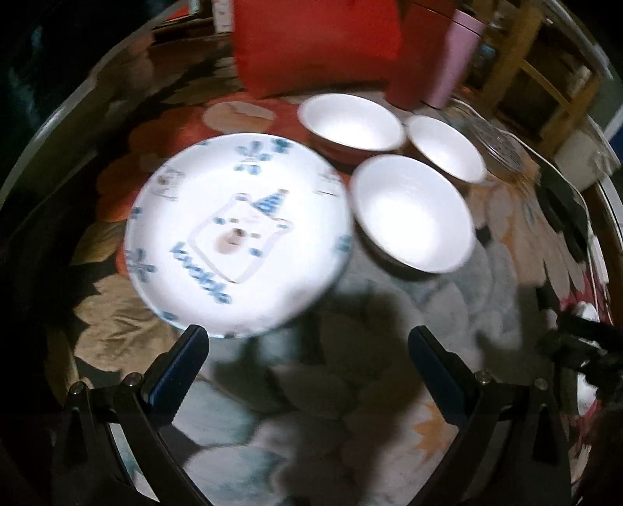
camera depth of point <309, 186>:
8.3 in
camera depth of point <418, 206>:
8.3 in
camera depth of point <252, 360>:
6.5 in
